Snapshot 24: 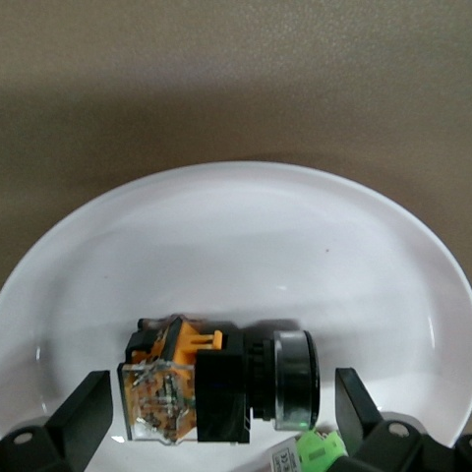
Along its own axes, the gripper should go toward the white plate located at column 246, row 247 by 10 mm to the right and 59 mm up.
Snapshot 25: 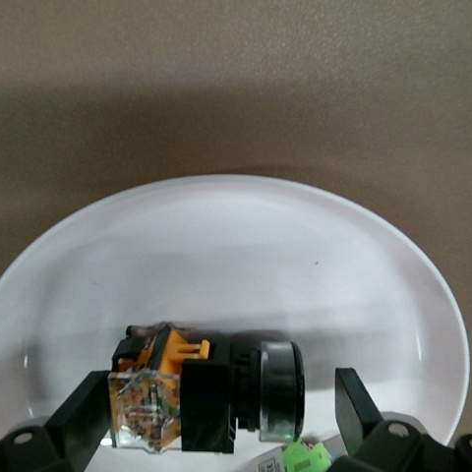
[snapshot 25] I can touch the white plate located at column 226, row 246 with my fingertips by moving 3 mm to the right, 59 mm up and 20 mm back.
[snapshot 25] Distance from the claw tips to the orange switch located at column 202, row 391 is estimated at 39 mm.
